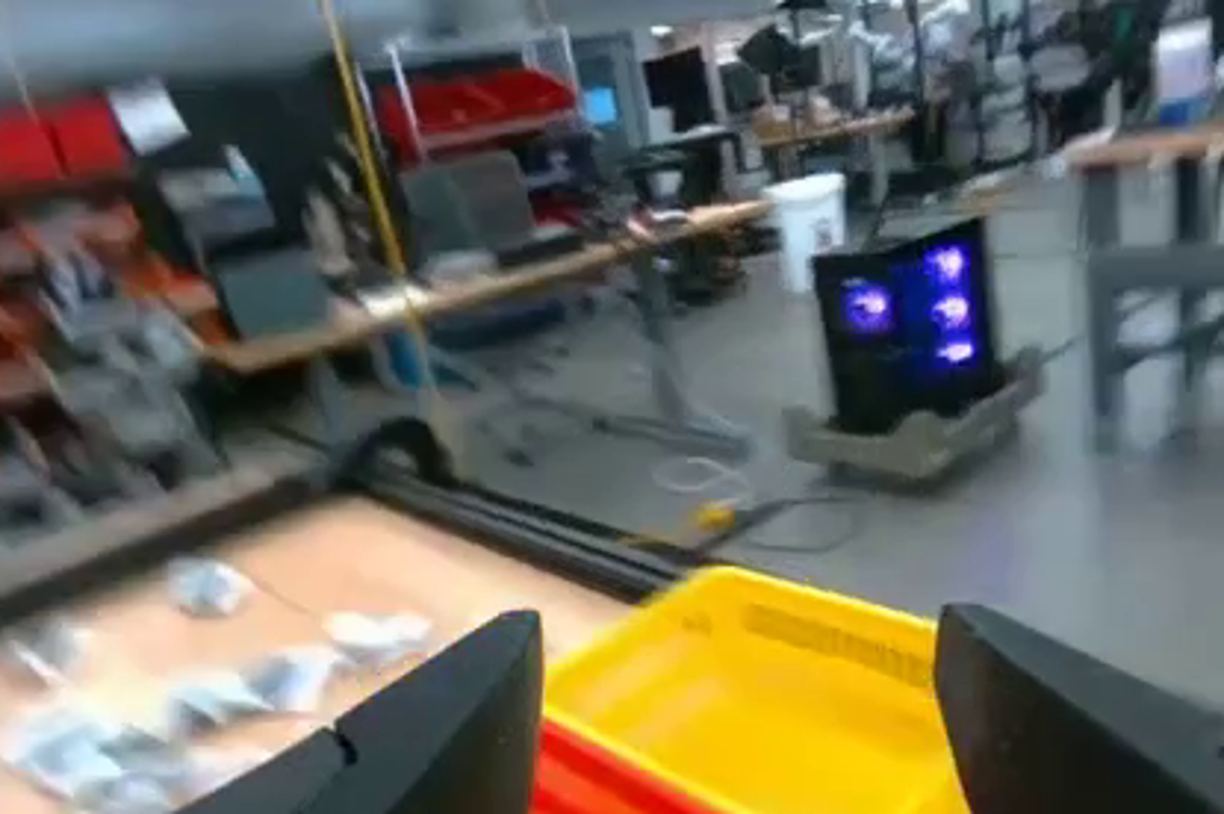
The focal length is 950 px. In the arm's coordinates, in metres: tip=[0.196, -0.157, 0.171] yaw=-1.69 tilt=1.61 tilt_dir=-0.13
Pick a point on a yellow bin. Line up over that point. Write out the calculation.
Yellow bin: at (774, 694)
Spot straight below the gripper: below the image
Offset right in the image ~ 0.008 m
Offset up in the image ~ 0.244 m
Image right, in the arm's axes = (cos(yaw), sin(yaw)) = (cos(-1.69), sin(-1.69)) = (-0.119, -0.993)
Image up, in the arm's axes = (-sin(yaw), cos(yaw)) = (0.993, -0.119)
Move = offset right * image right + offset up * image up = 0.008 * (-0.119, -0.993) + 0.244 * (0.993, -0.119) = (0.241, -0.037) m
Target = tip + move = (0.196, -0.157) + (0.241, -0.037) = (0.437, -0.194) m
Distance to move = sqrt(0.241**2 + (-0.037)**2) = 0.244 m
Lined up already (within 0.02 m)? 0.244 >= 0.02, so no
